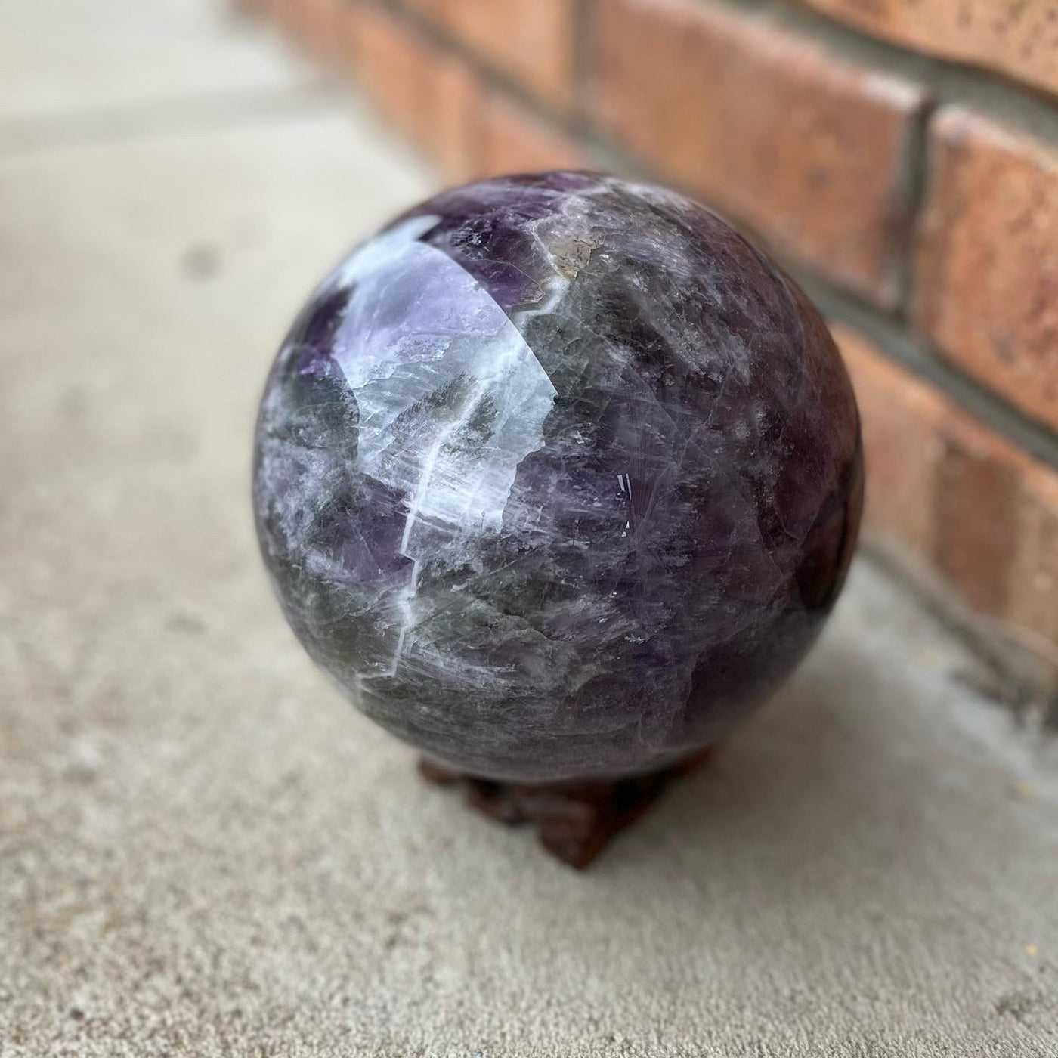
Question: Could a parallel gripper set to 10 cm close around the amethyst sphere seen at (x=558, y=476)? (Y/N)
Answer: N

Question: Straight-line distance, the red brick seen at (x=524, y=140) to the amethyst sphere seen at (x=558, y=476)? Use a full sentence.
Answer: Measured in 3D, the distance from the red brick seen at (x=524, y=140) to the amethyst sphere seen at (x=558, y=476) is 48.4 cm.

Question: The red brick seen at (x=524, y=140) and the amethyst sphere seen at (x=558, y=476): which one is nearer to the camera? Use a full sentence.
Answer: Between the red brick seen at (x=524, y=140) and the amethyst sphere seen at (x=558, y=476), the one more in the foreground is the amethyst sphere.

